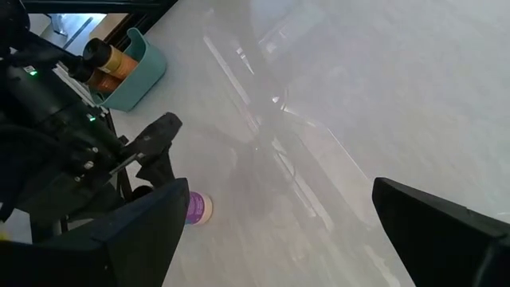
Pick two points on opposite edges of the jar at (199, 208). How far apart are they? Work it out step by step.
Actual span ≈ 4.3 cm
Edges: (197, 223), (202, 193)
Span in the image = √((202 - 197)² + (223 - 193)²) = 30 px
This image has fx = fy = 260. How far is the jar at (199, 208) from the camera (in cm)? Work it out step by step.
Distance = focal length · actual span / span in the image = 260 · 4.3 / 30 = 37.3 cm
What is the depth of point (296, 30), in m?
0.400
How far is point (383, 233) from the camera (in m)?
0.281
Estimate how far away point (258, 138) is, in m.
0.379
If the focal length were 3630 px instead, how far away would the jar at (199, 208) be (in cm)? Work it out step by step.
Distance = focal length · actual span / span in the image = 3630 · 4.3 / 30 = 520.3 cm
